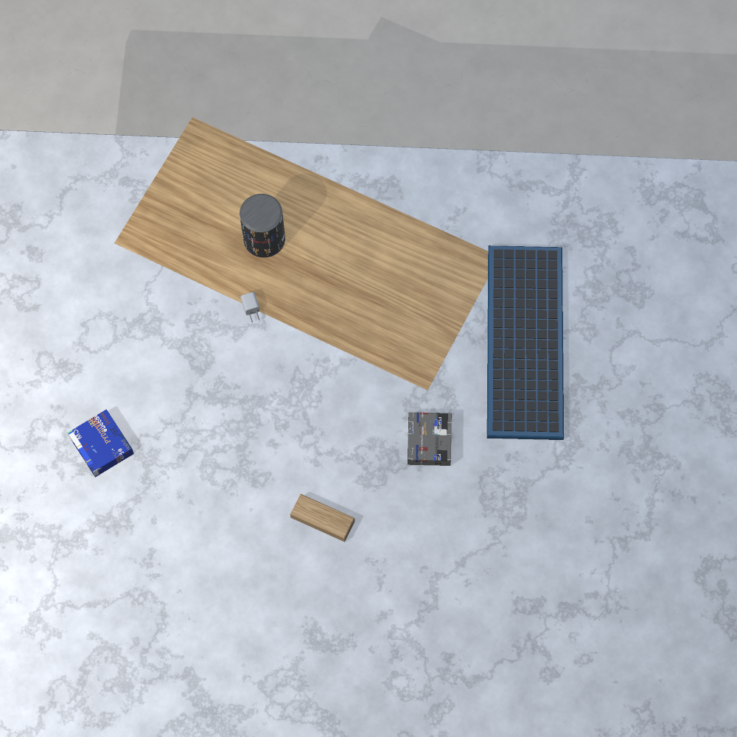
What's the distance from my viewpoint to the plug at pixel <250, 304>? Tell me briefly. Close to 346 cm.
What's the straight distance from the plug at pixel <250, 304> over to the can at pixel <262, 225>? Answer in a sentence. It's about 14 cm.
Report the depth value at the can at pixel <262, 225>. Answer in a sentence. Its depth is about 342 cm.
